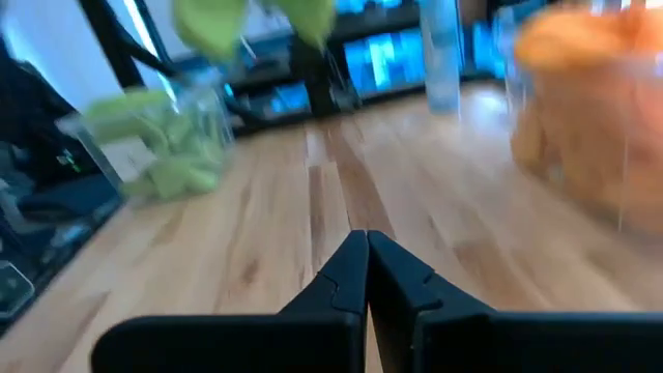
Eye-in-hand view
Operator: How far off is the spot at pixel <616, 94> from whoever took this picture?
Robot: 238 millimetres
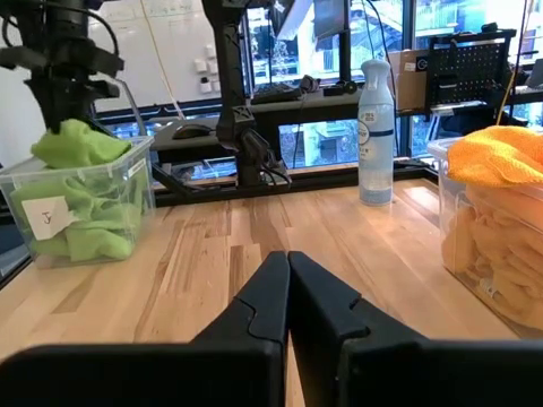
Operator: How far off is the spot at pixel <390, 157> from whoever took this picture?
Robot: 645 millimetres
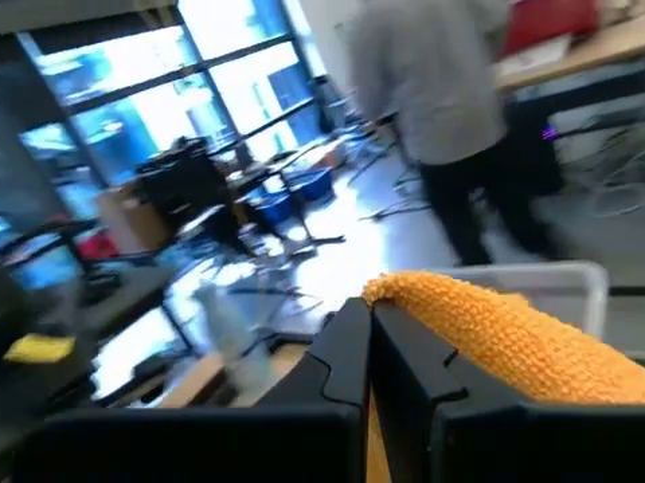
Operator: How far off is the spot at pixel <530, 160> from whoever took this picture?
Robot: 2873 millimetres
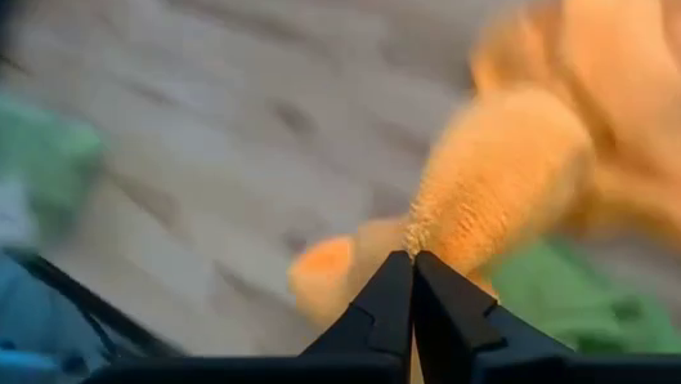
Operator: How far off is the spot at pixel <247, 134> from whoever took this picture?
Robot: 408 millimetres
